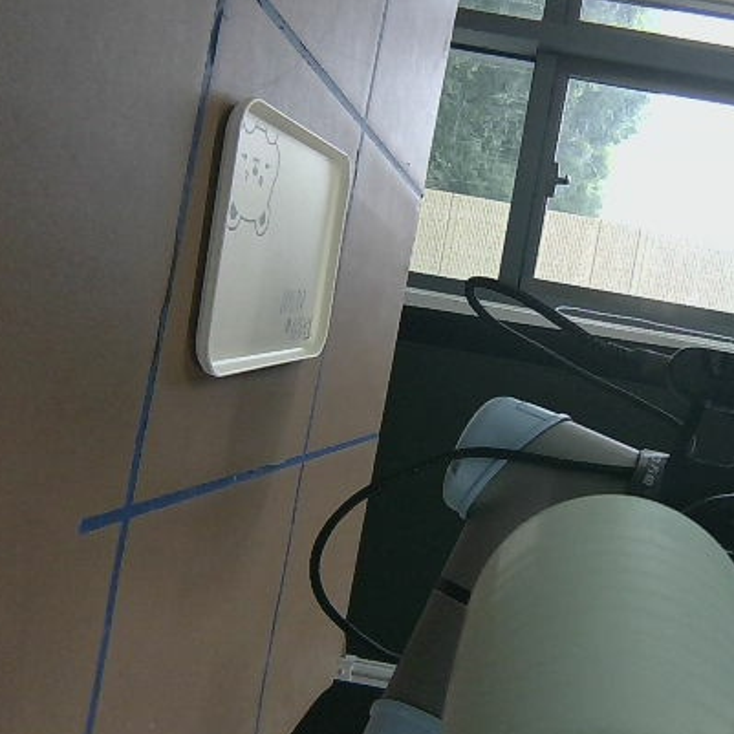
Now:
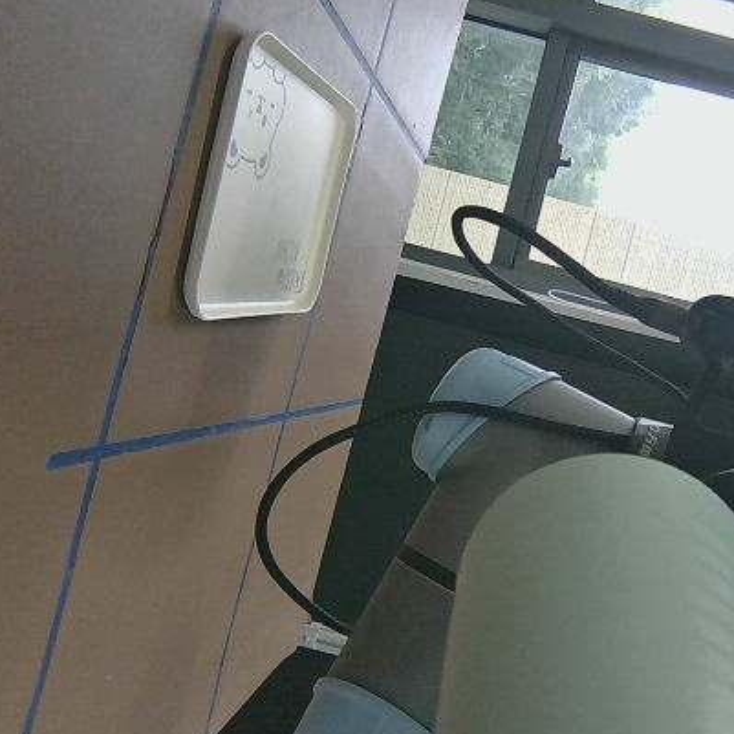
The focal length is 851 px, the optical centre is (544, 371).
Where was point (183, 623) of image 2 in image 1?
[219, 668]
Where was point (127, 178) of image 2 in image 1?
[134, 253]
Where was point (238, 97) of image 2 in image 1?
[234, 163]
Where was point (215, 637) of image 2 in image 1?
[251, 679]
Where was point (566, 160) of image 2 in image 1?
[563, 177]
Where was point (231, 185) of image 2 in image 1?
[233, 246]
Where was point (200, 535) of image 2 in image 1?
[229, 581]
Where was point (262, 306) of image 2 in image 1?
[273, 356]
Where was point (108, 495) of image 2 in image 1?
[138, 552]
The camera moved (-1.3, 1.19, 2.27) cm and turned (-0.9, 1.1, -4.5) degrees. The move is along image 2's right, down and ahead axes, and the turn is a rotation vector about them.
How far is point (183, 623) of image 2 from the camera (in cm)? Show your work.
Match in image 1: (219, 668)
Lens distortion: small
Without the rotation = (219, 668) rotated by (0.9, -1.1, 4.5) degrees = (180, 628)
Disparity in y = 628 - 623 = 5 px, too small to triangulate
Depth ≈ 81.1 cm
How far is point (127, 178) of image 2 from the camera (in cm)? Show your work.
Match in image 1: (134, 253)
Lens distortion: small
Without the rotation = (134, 253) rotated by (0.9, -1.1, 4.5) degrees = (124, 205)
Disparity in y = 205 - 178 = 27 px
Pixels from centre = 205 - 371 = -166 px
Depth = (focal length * move down - pixels from centre * move ahead) / disparity = (851 * 1.19 - (-166) * 2.27) / 27 = (1012.69 - (-376.82)) / 27 = 1389.51 / 27 = 51.5 cm
